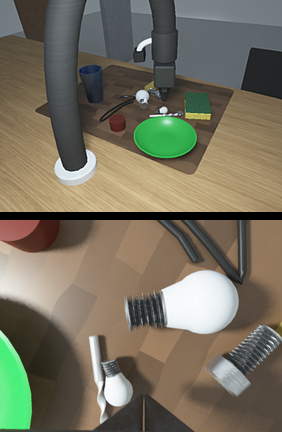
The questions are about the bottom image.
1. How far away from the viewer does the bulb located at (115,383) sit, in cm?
15.0
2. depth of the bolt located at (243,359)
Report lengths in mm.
145
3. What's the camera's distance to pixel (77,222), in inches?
6.2
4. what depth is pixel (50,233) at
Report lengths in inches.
5.8
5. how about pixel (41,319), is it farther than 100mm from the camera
Yes
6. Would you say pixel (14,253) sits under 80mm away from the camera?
No
